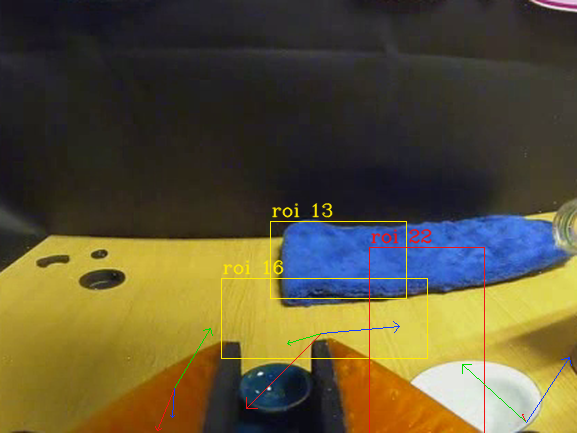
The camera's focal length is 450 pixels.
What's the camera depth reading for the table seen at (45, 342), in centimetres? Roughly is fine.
32 cm
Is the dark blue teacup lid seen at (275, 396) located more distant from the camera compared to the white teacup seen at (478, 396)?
no
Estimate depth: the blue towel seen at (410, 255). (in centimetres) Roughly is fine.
48 cm
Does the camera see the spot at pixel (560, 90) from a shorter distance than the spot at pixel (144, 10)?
no
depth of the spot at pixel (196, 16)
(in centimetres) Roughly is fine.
38 cm
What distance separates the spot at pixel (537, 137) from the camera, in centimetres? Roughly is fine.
49 cm
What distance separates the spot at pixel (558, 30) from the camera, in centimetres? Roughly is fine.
41 cm
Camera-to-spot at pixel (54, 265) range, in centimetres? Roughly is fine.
48 cm
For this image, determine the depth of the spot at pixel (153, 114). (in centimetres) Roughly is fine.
44 cm
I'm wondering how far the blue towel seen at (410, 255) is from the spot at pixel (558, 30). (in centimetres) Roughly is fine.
35 cm
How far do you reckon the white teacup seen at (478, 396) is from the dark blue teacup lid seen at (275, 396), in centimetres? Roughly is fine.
17 cm
